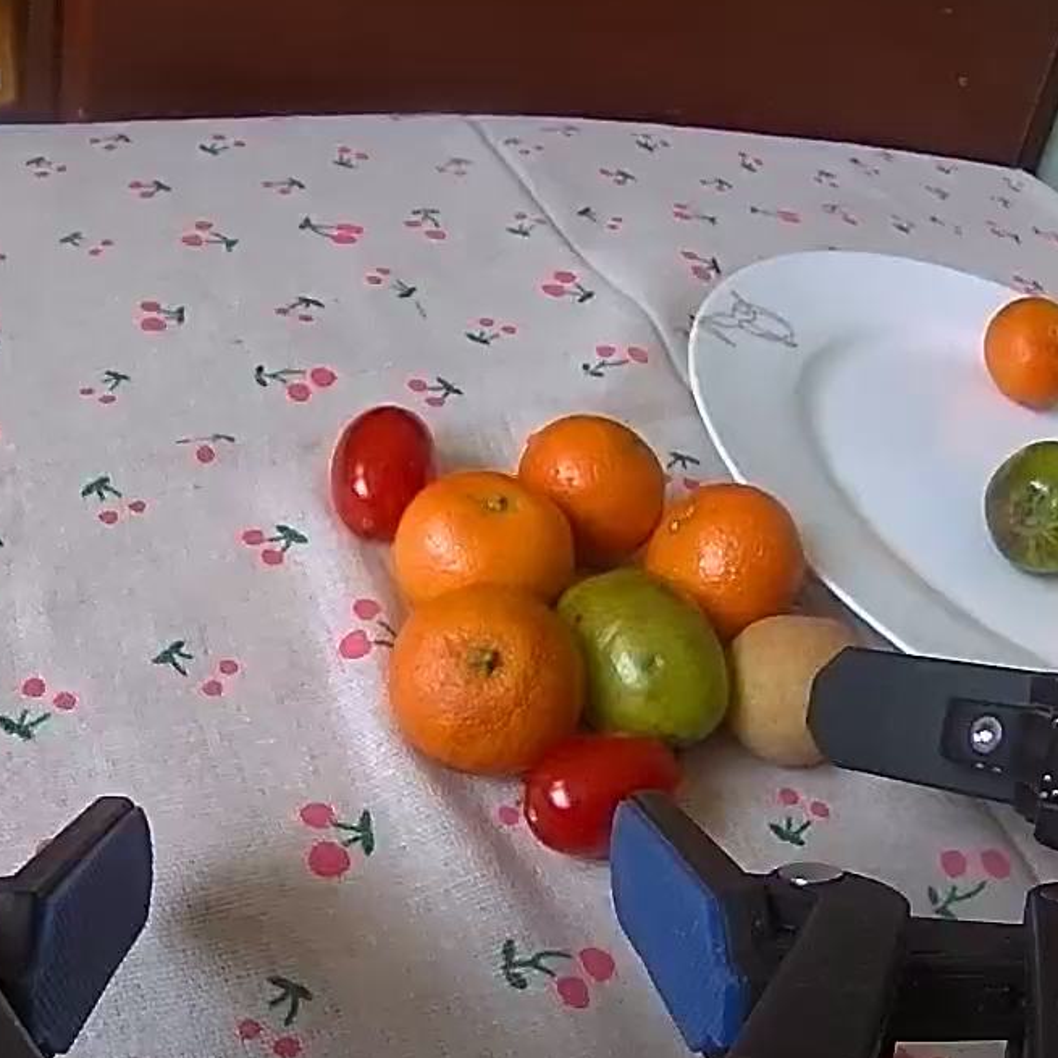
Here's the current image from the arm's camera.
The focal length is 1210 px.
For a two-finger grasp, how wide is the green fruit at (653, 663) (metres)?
approximately 0.023 m
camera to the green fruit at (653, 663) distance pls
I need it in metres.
approximately 0.194 m
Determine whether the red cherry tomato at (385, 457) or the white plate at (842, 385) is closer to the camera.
the red cherry tomato
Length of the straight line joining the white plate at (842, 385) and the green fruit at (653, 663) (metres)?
approximately 0.140 m
